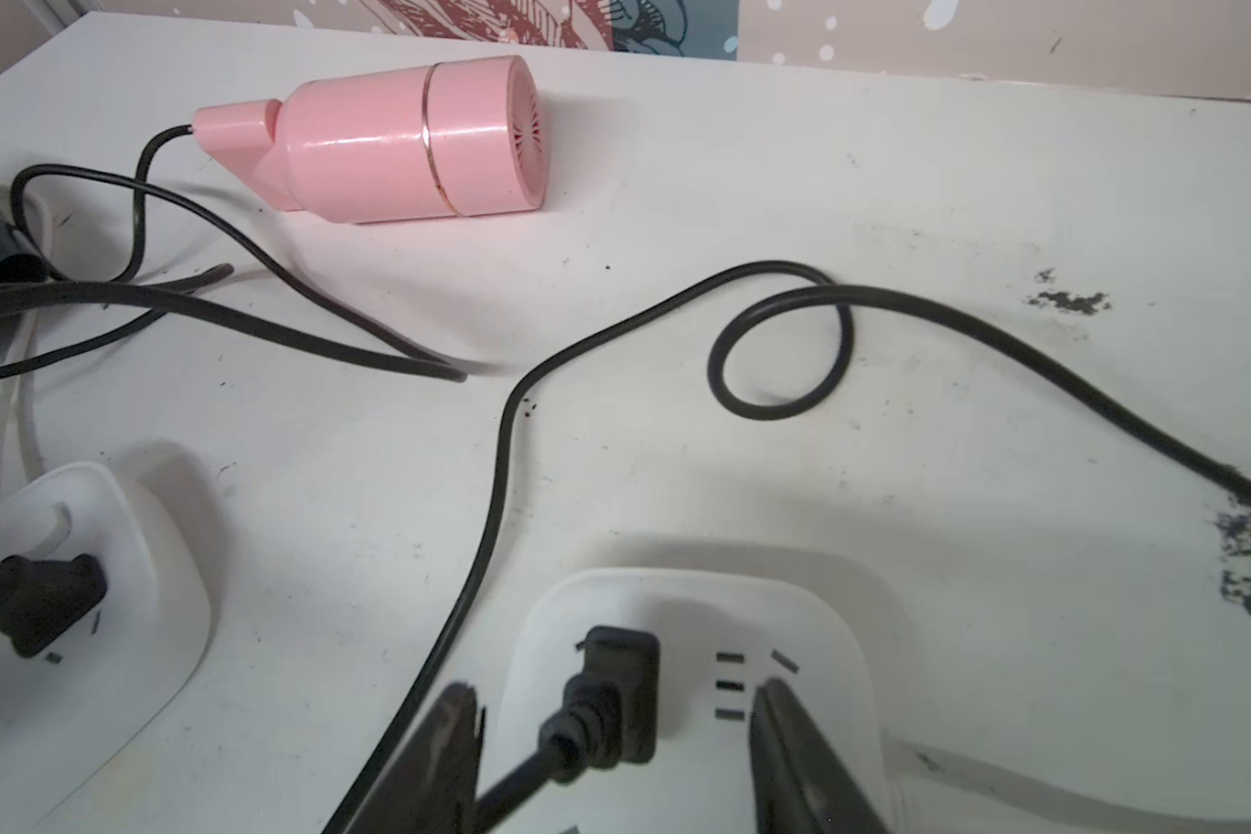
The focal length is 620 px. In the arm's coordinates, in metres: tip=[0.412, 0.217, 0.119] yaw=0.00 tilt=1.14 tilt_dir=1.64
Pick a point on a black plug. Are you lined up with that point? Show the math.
Black plug: pixel (615, 693)
Where the gripper would land, going straight down: (660, 778)
Gap right in the picture ≈ -0.006 m
Gap up in the picture ≈ 0.011 m
Picture right, in the arm's axes = (cos(yaw), sin(yaw)) = (cos(0.00), sin(0.00)) = (1.000, 0.000)
Picture up, in the arm's axes = (-sin(yaw), cos(yaw)) = (0.000, 1.000)
Move = gap right × picture right + gap up × picture up = -0.006 × (1.000, 0.000) + 0.011 × (0.000, 1.000) = (-0.006, 0.011) m
Goal = tip + move = (0.412, 0.217) + (-0.006, 0.011) = (0.406, 0.228) m
Length of the move = √((-0.006)² + 0.011²) = 0.013 m
Lined up (within 0.02 m)? 0.013 < 0.02, so yes
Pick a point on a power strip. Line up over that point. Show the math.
Power strip: pixel (813, 636)
Where the gripper would land, going straight down: (660, 778)
Gap right in the picture ≈ 0.043 m
Gap up in the picture ≈ 0.030 m
Picture right, in the arm's axes = (cos(yaw), sin(yaw)) = (cos(0.00), sin(0.00)) = (1.000, 0.000)
Picture up, in the arm's axes = (-sin(yaw), cos(yaw)) = (0.000, 1.000)
Move = gap right × picture right + gap up × picture up = 0.043 × (1.000, 0.000) + 0.030 × (0.000, 1.000) = (0.043, 0.030) m
Goal = tip + move = (0.412, 0.217) + (0.043, 0.030) = (0.455, 0.247) m
Length of the move = √(0.043² + 0.030²) = 0.052 m
Lined up before moving (within 0.02 m)? 0.052 ≥ 0.02, so no
